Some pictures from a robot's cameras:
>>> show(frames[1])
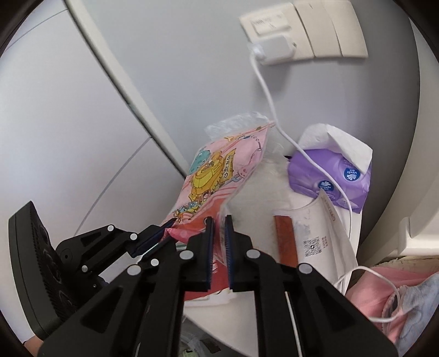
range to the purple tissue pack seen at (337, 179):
19.4 cm
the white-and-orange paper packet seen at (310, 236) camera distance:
21.3 cm
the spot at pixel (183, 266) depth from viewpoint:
6.9 cm
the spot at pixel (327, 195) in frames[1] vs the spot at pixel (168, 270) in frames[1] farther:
the spot at pixel (327, 195) in frames[1]
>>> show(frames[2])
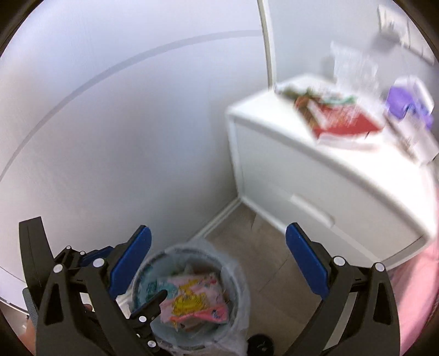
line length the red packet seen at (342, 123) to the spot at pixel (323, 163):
8.8 cm
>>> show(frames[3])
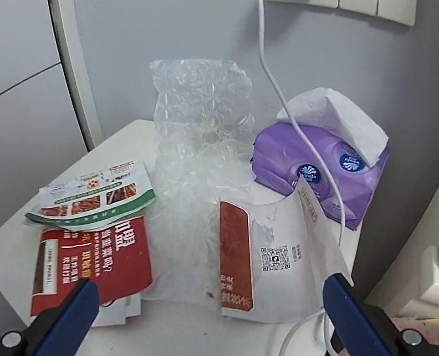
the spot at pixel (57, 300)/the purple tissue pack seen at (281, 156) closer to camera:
the spot at pixel (57, 300)
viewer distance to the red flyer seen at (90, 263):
23.6 cm
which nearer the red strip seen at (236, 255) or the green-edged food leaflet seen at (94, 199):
the red strip
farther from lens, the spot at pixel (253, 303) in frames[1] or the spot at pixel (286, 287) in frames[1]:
the spot at pixel (253, 303) in frames[1]
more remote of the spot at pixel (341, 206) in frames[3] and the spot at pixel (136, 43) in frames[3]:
the spot at pixel (136, 43) in frames[3]
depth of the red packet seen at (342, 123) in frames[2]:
19.6 cm
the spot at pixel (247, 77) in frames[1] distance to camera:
25.7 cm
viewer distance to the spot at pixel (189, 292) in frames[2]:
33.7 cm
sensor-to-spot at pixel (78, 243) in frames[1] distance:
11.5 cm
